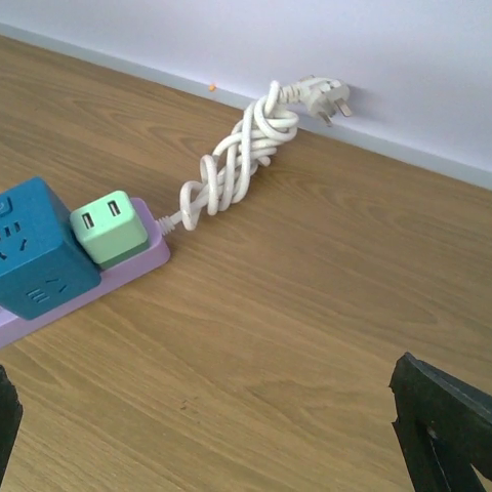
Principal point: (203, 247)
Input: Please state where the mint-green USB plug is relative to the camera as three numbers (x, y, z) in inches, using axes x right, y down, z forward.
Output: (-2.3, -0.5, 9.8)
